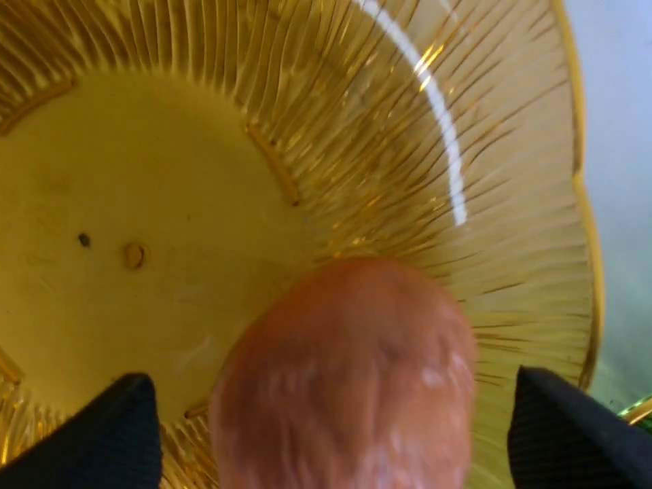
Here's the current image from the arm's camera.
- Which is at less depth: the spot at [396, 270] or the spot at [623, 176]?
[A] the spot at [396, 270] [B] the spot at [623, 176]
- A
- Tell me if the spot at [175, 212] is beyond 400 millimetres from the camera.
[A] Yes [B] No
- B
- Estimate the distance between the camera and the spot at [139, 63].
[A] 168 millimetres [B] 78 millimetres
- A
